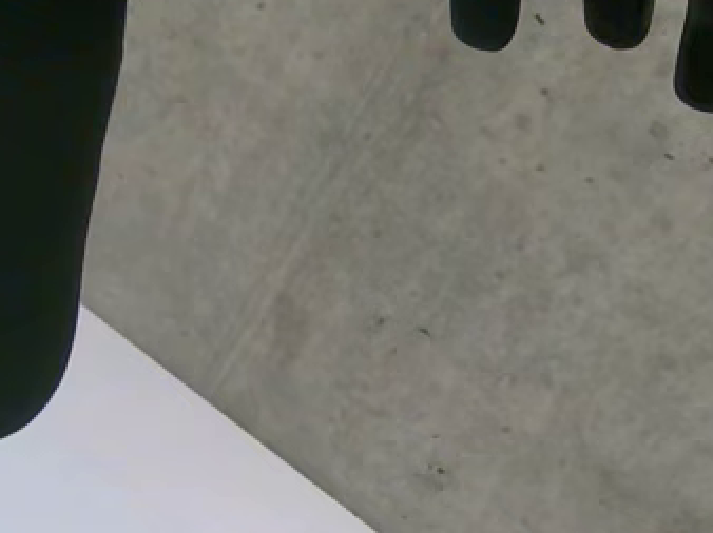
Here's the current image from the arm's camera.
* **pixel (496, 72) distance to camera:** 66.4 cm
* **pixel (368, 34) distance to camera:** 70.4 cm
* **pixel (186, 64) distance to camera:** 76.6 cm
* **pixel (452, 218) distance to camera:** 67.9 cm
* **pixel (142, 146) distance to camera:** 78.4 cm
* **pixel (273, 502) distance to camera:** 66.5 cm
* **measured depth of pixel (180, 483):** 63.5 cm
